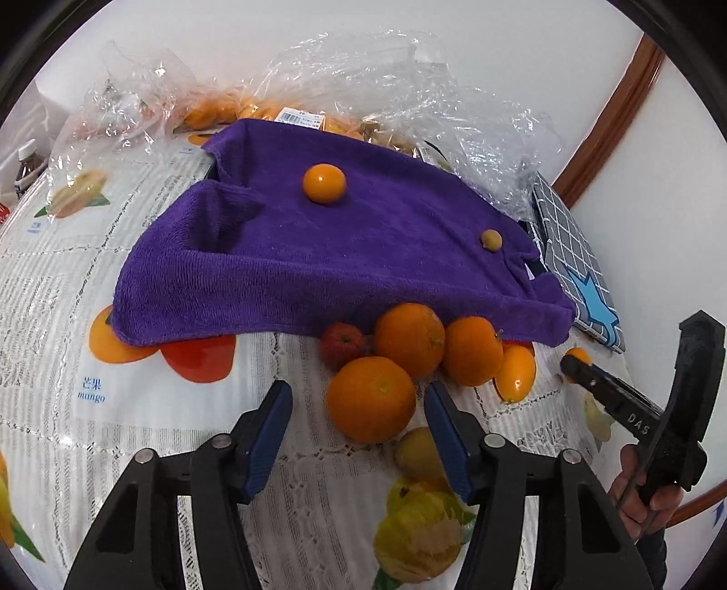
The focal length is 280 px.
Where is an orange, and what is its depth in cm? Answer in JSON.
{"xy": [372, 398], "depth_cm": 11.0}
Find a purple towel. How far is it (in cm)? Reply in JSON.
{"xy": [223, 263], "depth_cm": 10.8}
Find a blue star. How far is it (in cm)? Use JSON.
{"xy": [599, 312], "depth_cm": 31.6}
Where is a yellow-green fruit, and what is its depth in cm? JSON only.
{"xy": [417, 457], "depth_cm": 11.0}
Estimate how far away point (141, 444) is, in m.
0.082
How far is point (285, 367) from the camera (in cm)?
13.4
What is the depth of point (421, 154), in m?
0.315
